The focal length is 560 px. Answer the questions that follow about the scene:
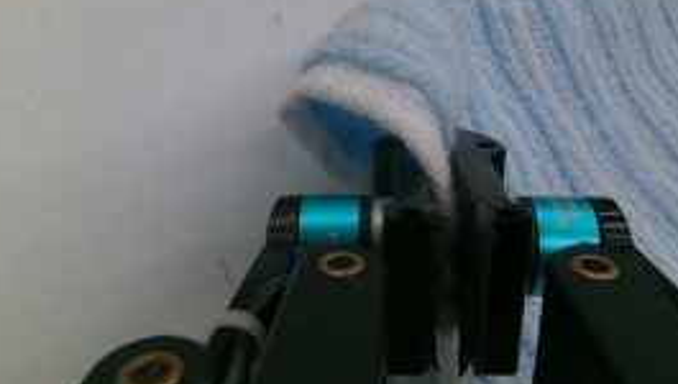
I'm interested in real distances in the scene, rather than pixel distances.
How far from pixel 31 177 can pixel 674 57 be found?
185mm

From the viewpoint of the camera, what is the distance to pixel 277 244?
0.269ft

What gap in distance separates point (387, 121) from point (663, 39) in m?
0.13

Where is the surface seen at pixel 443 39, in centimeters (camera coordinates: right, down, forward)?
(2.8, -4.0, 14.2)

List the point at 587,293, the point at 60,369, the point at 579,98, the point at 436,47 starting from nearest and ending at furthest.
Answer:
the point at 587,293 → the point at 60,369 → the point at 436,47 → the point at 579,98

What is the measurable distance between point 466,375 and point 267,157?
0.200 ft

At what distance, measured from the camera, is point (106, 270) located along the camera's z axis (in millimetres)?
107

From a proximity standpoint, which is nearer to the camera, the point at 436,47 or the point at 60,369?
the point at 60,369

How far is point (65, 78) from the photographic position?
12.4 cm

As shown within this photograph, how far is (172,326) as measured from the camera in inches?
4.09

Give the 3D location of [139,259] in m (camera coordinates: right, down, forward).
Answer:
(-0.037, 0.013, 0.109)

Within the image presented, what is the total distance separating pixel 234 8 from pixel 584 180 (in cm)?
10.1

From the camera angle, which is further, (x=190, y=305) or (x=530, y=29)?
(x=530, y=29)

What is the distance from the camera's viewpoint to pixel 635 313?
2.42 inches

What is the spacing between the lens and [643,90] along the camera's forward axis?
163 millimetres

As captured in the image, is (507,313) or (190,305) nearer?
(507,313)

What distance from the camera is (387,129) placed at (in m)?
0.10

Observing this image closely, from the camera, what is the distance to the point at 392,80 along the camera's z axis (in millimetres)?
113

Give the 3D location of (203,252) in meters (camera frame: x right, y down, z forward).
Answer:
(-0.026, 0.012, 0.112)

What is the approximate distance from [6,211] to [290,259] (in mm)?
62

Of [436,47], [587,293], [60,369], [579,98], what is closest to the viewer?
[587,293]

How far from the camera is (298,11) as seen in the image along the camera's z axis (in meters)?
0.15

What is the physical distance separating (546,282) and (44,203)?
0.09 m
